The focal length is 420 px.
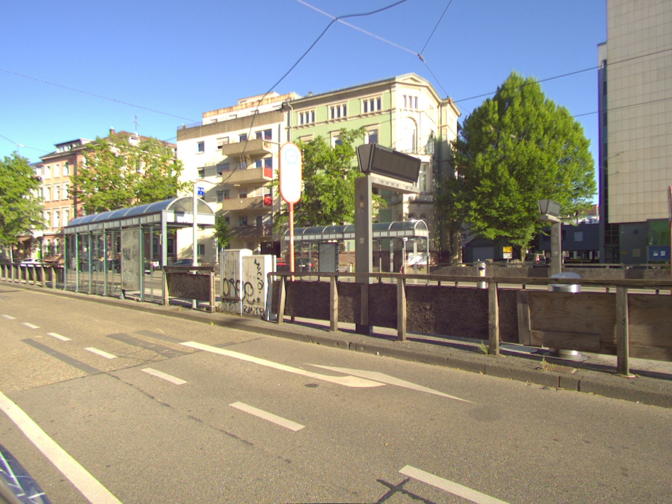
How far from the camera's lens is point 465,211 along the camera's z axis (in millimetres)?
30080

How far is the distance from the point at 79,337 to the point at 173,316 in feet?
8.05

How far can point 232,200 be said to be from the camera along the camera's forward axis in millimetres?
43810

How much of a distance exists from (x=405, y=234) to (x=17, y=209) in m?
54.4

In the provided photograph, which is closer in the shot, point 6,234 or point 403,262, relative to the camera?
point 403,262

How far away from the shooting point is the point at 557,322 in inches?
200

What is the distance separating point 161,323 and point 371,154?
19.5 ft

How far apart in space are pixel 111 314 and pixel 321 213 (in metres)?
23.1

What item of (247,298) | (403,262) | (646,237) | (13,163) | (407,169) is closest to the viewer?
(407,169)

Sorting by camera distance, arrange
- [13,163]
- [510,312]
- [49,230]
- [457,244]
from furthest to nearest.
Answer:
1. [49,230]
2. [13,163]
3. [457,244]
4. [510,312]

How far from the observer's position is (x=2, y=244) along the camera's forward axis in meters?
55.0

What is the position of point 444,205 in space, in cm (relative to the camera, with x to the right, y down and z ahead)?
(843, -352, 3272)

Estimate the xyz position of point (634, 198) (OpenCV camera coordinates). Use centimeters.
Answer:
(2329, -408, 3274)

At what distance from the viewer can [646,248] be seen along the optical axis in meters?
32.5

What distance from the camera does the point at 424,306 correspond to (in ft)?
20.5

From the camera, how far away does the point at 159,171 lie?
43432mm

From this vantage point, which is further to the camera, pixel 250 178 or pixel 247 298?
pixel 250 178

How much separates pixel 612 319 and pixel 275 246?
44.2 m

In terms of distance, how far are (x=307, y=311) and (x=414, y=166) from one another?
3.39m

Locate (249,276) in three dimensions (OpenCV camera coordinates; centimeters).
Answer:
(-187, 52, 909)

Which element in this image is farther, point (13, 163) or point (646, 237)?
point (13, 163)

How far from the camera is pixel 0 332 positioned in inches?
332

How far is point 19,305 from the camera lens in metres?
13.2
